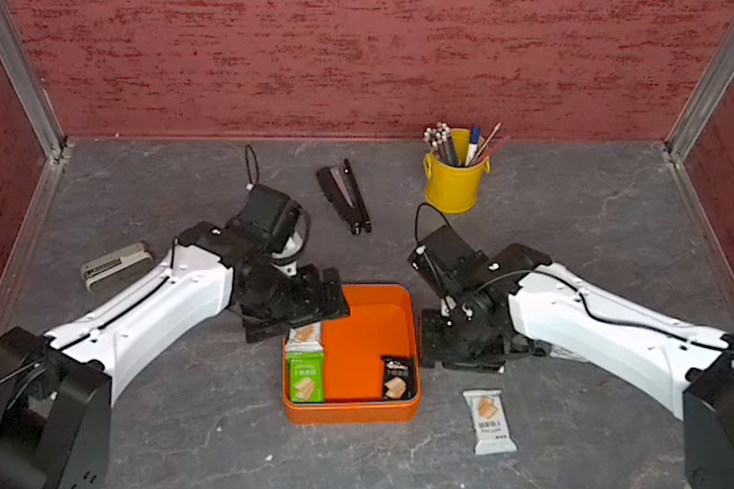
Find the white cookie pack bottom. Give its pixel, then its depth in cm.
(494, 434), 87.6 cm
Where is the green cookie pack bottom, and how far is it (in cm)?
(306, 369), 91.2 cm
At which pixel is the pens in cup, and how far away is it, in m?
(467, 145), 1.096 m
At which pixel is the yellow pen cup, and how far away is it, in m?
(452, 189), 1.113 m
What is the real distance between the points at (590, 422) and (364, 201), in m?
0.493
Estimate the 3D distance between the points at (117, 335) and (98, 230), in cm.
65.4
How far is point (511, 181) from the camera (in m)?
1.185
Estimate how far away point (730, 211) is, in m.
1.116
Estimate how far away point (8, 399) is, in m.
0.464
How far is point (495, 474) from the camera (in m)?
0.858
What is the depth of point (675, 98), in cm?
119.4
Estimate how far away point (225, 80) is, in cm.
116.5
